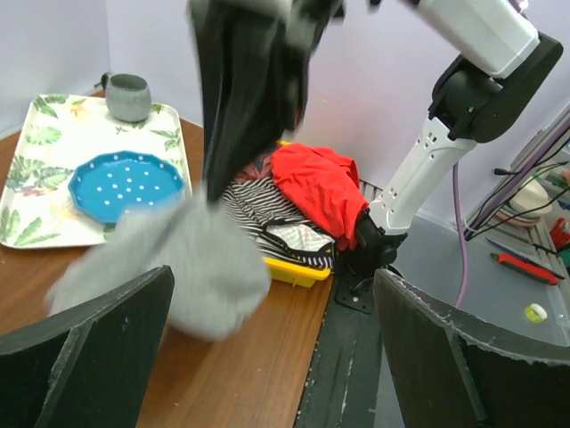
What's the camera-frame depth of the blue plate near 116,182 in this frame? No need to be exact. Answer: roughly 655 mm
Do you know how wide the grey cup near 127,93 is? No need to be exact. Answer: roughly 93 mm
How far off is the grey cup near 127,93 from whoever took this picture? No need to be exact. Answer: roughly 747 mm
